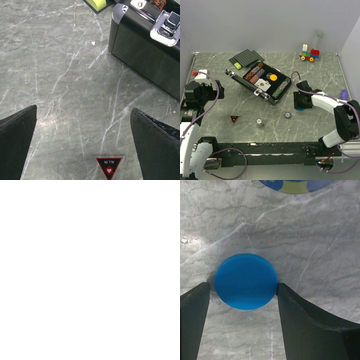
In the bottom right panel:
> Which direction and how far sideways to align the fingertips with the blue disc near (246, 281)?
Right 0.3 cm
